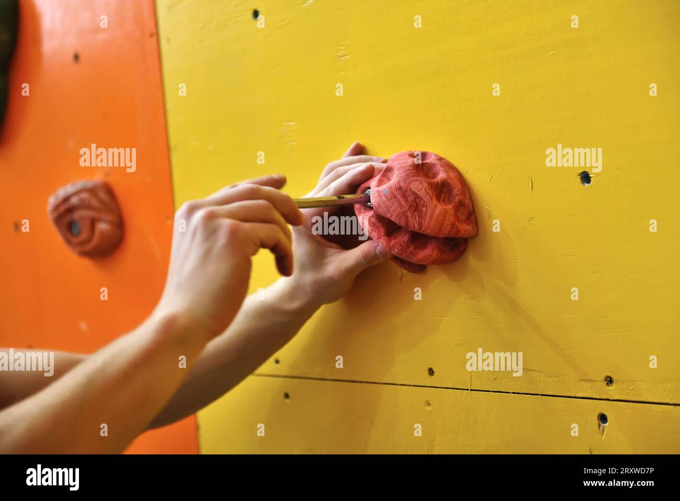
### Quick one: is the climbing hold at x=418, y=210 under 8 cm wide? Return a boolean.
false

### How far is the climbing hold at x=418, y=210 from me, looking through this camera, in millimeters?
978 mm

